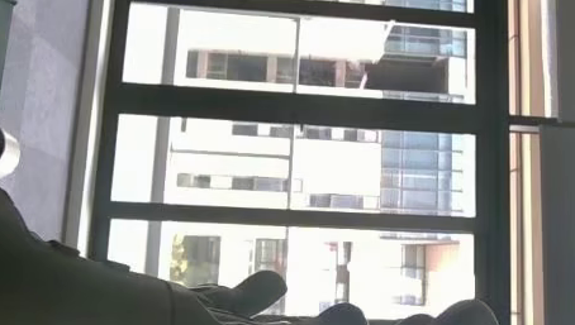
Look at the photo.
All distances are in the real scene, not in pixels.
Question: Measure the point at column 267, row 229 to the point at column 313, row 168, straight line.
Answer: 0.36 metres.

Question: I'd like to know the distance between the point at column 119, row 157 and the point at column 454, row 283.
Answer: 1.71 metres.

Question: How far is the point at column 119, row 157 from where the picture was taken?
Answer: 2.74 metres.

